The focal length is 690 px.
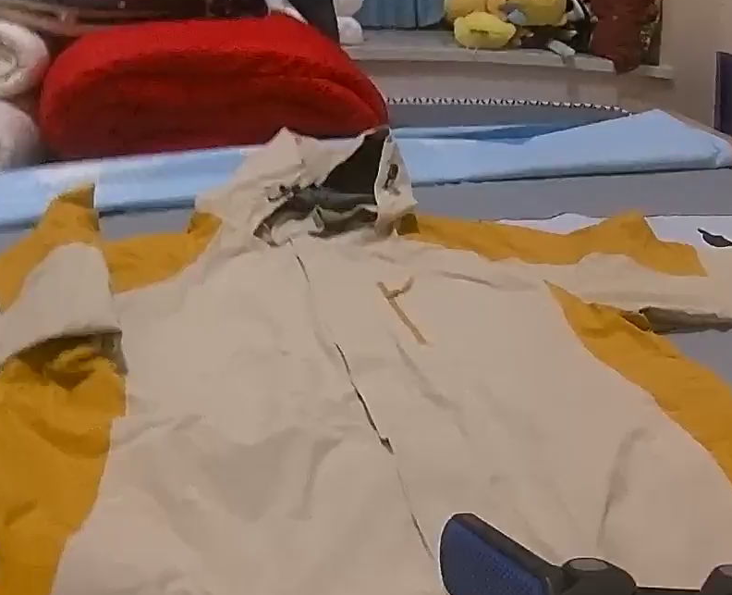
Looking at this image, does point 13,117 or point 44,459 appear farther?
point 13,117

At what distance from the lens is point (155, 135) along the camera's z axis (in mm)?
1084

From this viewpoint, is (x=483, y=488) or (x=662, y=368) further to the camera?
(x=662, y=368)

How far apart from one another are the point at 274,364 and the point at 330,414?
0.302 feet

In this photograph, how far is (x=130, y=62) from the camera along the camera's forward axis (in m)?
0.999

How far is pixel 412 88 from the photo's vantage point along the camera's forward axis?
1705 millimetres

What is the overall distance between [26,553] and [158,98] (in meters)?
0.878

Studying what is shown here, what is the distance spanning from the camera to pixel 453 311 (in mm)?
685

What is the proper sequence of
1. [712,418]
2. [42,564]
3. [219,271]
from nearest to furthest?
[42,564] < [712,418] < [219,271]

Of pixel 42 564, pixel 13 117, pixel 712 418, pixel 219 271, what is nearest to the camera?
pixel 42 564

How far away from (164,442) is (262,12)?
37.54 inches

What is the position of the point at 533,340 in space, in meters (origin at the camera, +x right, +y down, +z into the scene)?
(0.158, 0.038, 0.629)

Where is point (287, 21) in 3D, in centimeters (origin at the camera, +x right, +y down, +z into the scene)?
(-12.6, -51.2, 119.7)

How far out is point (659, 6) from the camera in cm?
168.6

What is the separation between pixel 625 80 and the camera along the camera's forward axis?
1.782 m

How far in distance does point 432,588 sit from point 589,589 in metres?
0.287

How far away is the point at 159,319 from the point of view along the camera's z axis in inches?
25.45

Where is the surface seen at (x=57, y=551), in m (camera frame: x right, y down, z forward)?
(-0.161, 0.136, 0.320)

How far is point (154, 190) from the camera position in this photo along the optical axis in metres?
0.996

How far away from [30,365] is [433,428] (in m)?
0.340

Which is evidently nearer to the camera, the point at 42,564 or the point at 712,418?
the point at 42,564

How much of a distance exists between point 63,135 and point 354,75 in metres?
0.502

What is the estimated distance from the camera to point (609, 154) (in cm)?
123.8
